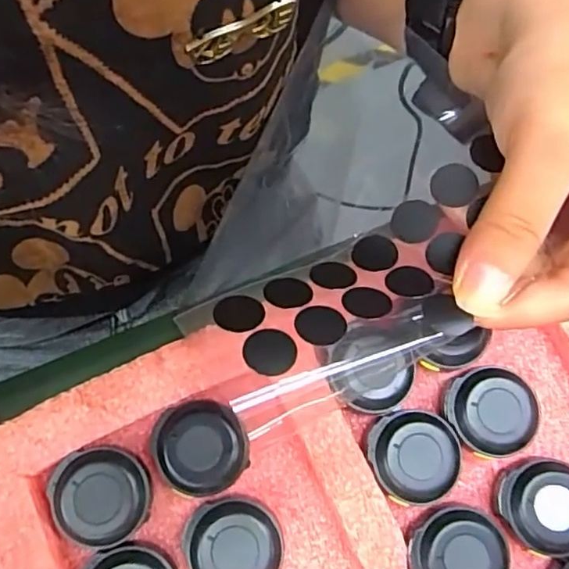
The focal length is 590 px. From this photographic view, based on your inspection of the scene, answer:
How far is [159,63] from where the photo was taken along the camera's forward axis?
0.18 metres

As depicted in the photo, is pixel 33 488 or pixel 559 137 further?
pixel 33 488

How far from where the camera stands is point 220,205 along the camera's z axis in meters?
0.29

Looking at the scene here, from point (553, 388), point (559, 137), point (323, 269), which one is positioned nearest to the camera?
point (559, 137)

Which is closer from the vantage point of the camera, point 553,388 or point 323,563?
point 323,563

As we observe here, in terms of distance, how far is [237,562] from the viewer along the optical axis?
0.585ft

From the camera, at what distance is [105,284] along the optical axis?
0.884 feet

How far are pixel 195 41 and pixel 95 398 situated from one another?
0.11 metres

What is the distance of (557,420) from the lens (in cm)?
20.8

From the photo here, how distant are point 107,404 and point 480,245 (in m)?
0.12

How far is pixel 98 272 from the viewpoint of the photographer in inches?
10.30

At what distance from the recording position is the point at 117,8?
0.15 m

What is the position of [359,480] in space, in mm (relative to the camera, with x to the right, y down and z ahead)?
(24, 62, 189)

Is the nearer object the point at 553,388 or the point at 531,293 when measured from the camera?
the point at 531,293

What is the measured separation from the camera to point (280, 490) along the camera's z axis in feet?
0.64

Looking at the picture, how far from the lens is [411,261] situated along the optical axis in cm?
17.6

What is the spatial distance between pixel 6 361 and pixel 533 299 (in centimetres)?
31.2

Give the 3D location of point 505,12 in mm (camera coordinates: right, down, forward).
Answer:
(70, -86, 187)

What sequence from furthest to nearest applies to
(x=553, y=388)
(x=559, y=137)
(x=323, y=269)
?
(x=553, y=388) > (x=323, y=269) > (x=559, y=137)

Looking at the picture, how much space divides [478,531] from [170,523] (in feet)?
0.32

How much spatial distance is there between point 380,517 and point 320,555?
23mm

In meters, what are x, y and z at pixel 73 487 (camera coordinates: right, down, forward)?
(-0.064, 0.061, 0.178)

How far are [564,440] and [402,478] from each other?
0.205ft
